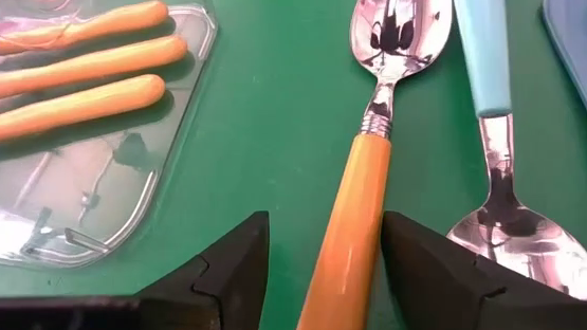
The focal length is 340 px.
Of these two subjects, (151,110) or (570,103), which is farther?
(151,110)

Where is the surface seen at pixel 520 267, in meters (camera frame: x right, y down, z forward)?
(0.060, 0.027, 0.089)

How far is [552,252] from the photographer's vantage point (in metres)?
0.091

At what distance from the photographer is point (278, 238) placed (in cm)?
11.5

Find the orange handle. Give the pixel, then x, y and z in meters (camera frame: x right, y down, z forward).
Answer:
[351, 226], at (0.016, 0.018, 0.097)

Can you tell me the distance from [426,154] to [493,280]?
6.5 cm

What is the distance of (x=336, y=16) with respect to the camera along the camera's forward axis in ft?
0.548

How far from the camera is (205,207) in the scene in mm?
126

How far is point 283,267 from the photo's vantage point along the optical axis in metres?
0.110

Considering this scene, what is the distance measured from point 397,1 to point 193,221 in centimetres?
11.9

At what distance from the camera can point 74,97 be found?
5.99 inches

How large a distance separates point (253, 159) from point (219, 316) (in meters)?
0.081

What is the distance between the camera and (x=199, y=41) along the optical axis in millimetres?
174

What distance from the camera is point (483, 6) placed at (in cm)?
11.1

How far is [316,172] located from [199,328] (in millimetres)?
83

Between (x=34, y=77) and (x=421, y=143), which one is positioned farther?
(x=34, y=77)

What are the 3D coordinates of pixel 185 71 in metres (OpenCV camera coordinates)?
(-0.052, -0.045, 0.165)

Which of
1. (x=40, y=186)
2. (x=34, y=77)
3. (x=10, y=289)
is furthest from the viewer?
(x=34, y=77)
